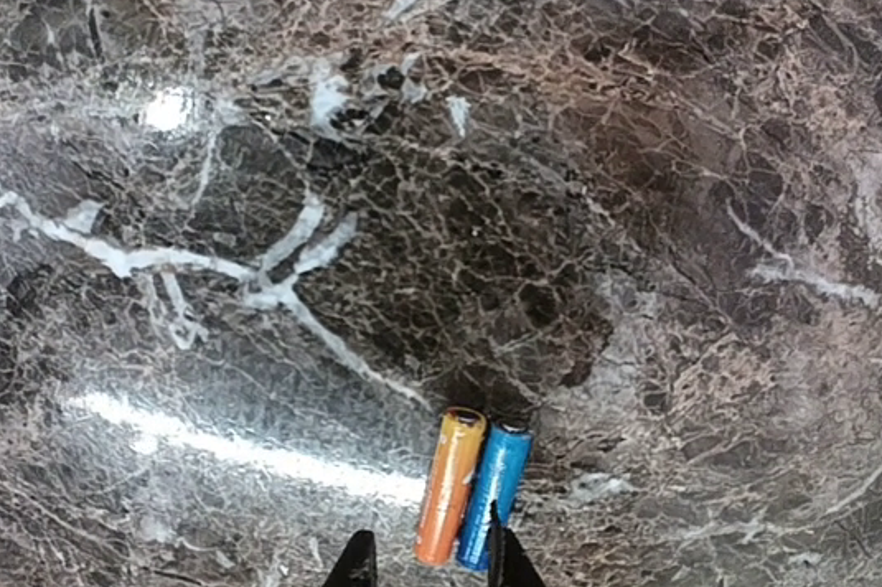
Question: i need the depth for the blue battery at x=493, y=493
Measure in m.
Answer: 0.130m or so.

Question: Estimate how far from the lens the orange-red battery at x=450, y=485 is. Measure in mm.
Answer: 130mm or so.

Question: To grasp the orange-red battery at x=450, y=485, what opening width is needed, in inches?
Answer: Best guess: 0.4in.

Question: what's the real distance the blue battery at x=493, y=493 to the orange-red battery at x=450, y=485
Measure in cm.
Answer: 1.1cm

